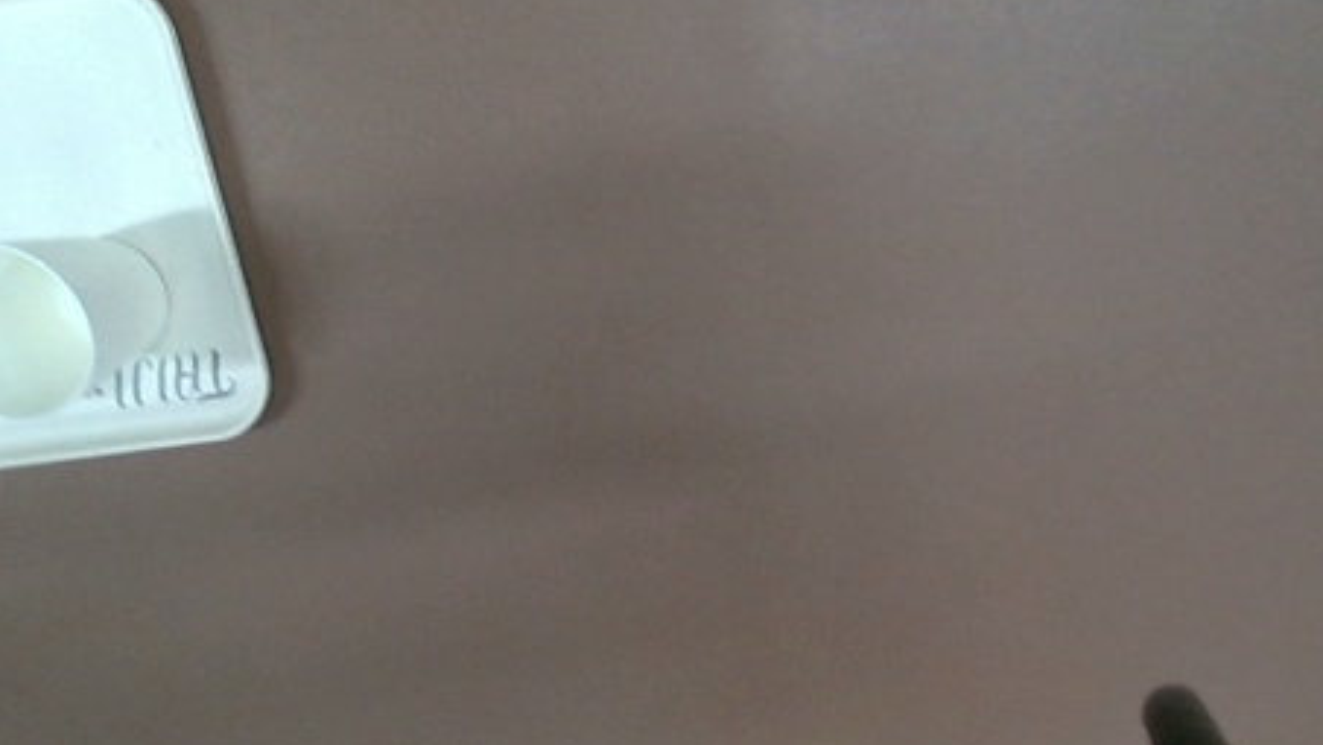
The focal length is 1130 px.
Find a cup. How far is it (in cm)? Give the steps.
Pixel: (21, 325)
Endpoints: (33, 241), (47, 409)
Size in pixels = sqrt((47 - 33)**2 + (409 - 241)**2) = 169 px
Physical size ~ 7.6 cm
Depth = focal length * physical size / size in pixels = 1130 * 7.6 / 169 = 50.8 cm
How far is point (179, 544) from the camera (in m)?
0.59
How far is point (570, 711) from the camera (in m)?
0.61
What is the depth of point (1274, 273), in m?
0.53
